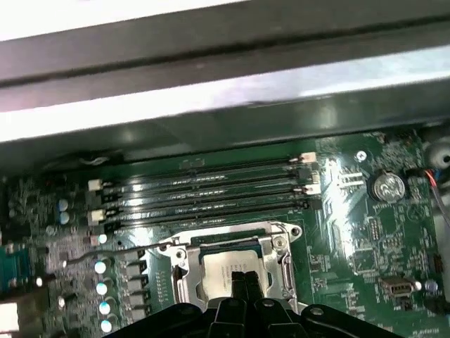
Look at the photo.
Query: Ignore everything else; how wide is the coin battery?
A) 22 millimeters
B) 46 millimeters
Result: A
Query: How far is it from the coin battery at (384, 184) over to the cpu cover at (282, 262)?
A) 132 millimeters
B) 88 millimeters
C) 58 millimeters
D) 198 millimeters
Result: B
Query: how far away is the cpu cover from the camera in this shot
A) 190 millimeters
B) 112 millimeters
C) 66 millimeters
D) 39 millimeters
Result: A
